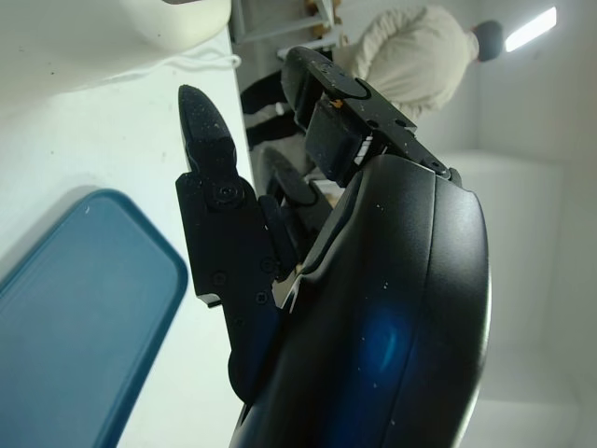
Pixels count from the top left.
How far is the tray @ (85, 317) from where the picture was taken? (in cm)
23.9 centimeters
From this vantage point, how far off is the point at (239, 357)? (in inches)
2.6 inches
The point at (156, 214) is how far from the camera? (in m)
0.325 meters
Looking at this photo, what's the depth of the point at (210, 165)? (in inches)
3.3 inches
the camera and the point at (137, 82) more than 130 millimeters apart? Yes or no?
yes
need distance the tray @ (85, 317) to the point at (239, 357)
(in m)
0.243 meters
